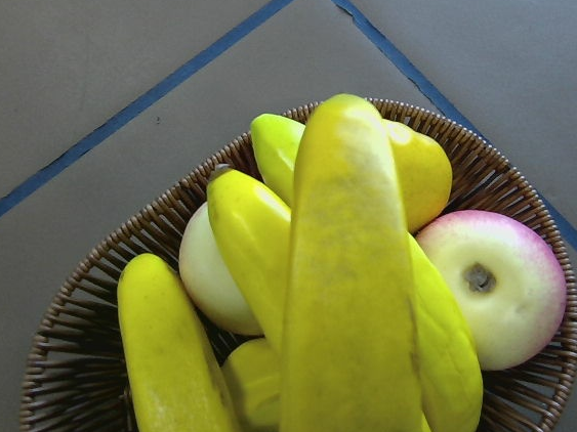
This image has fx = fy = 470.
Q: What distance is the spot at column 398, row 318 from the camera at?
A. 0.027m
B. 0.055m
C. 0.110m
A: C
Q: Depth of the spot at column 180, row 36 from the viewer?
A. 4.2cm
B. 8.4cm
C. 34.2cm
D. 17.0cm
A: C
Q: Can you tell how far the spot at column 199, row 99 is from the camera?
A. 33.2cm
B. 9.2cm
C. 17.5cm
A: A
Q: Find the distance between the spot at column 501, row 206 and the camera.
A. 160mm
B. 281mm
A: B
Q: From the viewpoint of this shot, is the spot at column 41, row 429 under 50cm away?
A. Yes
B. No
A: A
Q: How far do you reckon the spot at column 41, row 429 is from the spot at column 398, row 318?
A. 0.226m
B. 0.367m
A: A
